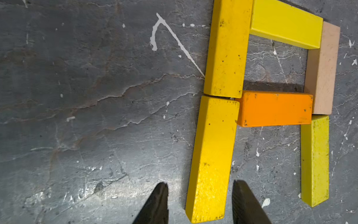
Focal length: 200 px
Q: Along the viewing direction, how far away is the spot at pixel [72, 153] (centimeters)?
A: 13.8 centimeters
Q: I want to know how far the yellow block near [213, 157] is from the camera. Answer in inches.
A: 6.2 inches
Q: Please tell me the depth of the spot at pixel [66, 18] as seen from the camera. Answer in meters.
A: 0.123 meters
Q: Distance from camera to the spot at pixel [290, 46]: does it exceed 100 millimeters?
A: yes
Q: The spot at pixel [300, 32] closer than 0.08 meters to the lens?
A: no
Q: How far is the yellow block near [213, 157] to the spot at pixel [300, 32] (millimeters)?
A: 133 millimeters
